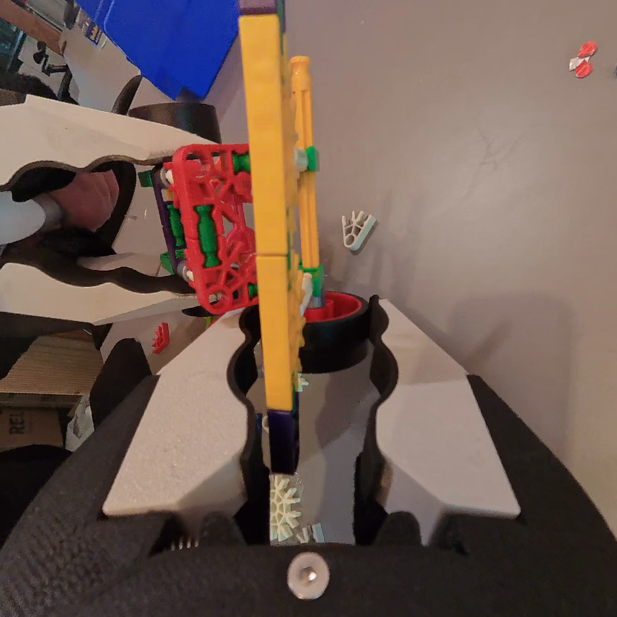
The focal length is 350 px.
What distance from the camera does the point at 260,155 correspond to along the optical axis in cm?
7.4

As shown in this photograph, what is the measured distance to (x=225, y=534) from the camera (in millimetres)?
55

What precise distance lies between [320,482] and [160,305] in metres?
0.14

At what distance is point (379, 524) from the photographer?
173mm

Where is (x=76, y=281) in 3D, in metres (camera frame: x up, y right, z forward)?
(0.011, -0.102, 0.157)

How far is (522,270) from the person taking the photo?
0.524 feet

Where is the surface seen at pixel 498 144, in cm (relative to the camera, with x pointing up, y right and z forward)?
(8.1, 9.5, 18.1)

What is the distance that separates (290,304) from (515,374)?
120 millimetres

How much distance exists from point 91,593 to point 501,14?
279 millimetres

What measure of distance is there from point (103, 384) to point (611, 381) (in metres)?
0.43

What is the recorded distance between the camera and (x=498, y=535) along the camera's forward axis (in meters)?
0.06

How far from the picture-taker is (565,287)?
0.485ft

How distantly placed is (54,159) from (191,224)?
0.06 meters

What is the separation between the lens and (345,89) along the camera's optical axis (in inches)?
10.33

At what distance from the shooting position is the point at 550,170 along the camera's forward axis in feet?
0.53

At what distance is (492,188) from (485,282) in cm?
4.8

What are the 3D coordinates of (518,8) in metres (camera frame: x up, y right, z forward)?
(0.153, 0.107, 0.191)

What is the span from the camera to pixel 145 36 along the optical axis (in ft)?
1.11
